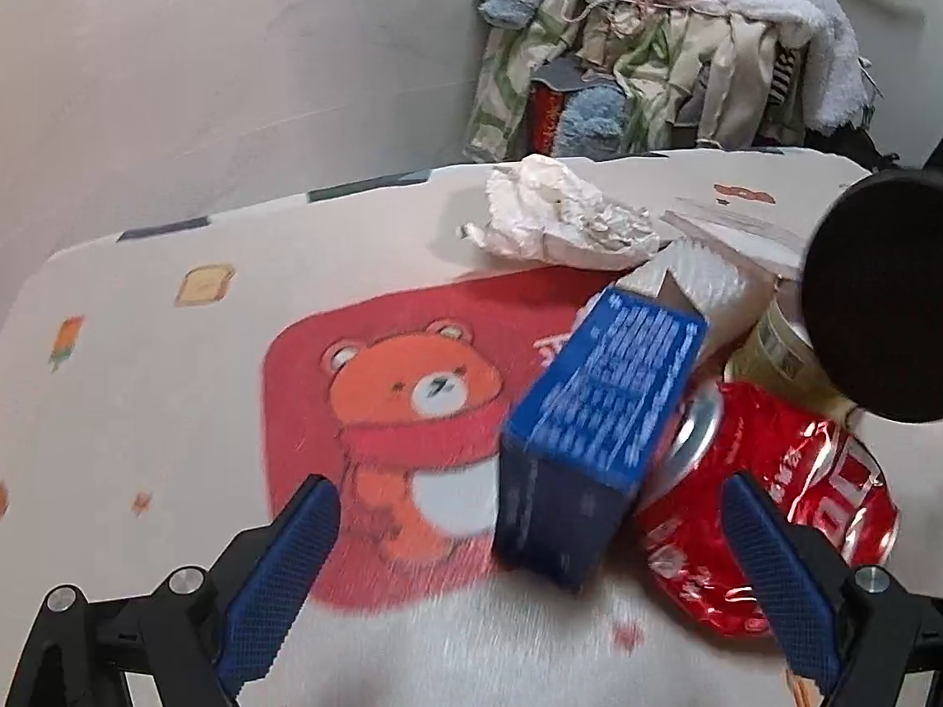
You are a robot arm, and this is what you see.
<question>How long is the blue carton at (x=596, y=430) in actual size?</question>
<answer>11.0 cm</answer>
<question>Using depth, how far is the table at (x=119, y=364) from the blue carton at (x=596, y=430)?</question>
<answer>28.2 cm</answer>
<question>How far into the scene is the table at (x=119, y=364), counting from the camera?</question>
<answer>23.3 cm</answer>
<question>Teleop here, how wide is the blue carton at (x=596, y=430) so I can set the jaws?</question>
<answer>4.0 cm</answer>
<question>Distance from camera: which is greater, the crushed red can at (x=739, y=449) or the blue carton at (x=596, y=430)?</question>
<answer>The crushed red can</answer>
